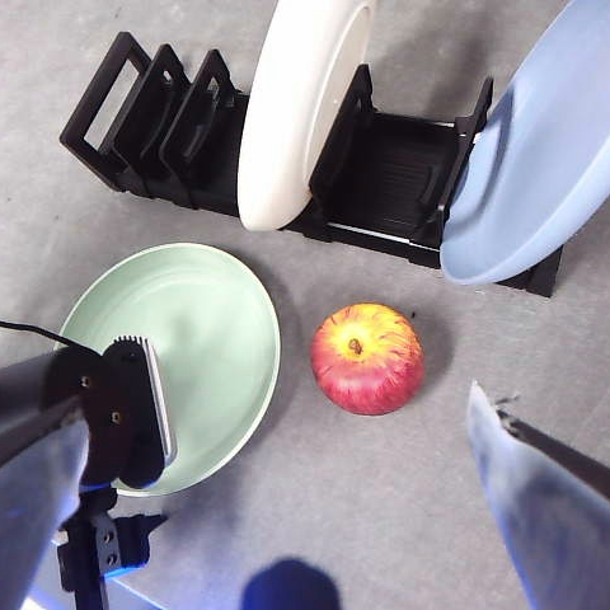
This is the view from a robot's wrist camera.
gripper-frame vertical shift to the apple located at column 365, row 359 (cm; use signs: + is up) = -8.8
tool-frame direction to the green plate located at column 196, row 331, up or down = down
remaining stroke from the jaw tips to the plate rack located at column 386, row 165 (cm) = 36.0
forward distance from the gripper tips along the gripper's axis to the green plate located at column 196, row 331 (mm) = 317
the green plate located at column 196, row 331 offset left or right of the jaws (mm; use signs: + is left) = 70
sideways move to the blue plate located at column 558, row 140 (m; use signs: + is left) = -0.168
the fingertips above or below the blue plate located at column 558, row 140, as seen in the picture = below
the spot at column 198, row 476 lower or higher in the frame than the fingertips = lower
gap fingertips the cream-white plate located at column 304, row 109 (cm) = 22.5
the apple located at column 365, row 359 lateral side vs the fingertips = right
